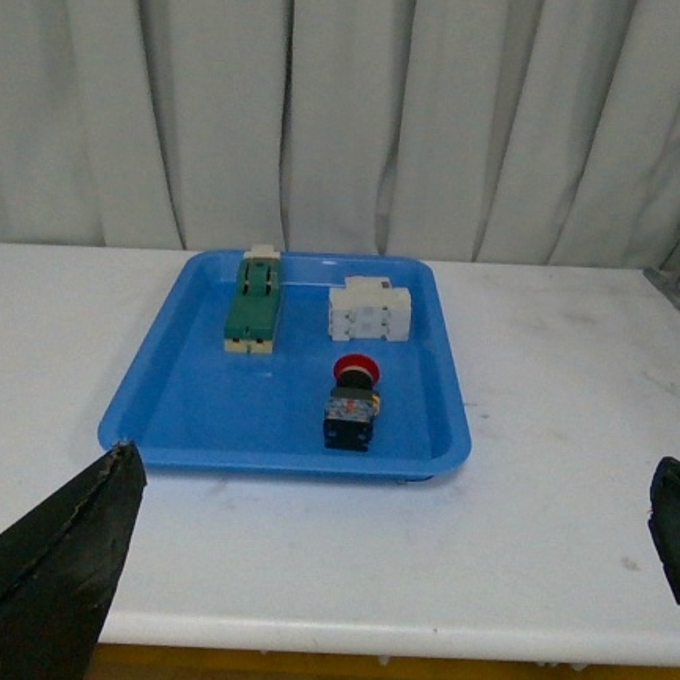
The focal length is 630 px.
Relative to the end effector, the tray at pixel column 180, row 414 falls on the left.
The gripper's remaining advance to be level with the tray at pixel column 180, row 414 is 321 millimetres.
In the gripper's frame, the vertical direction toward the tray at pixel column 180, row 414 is down.
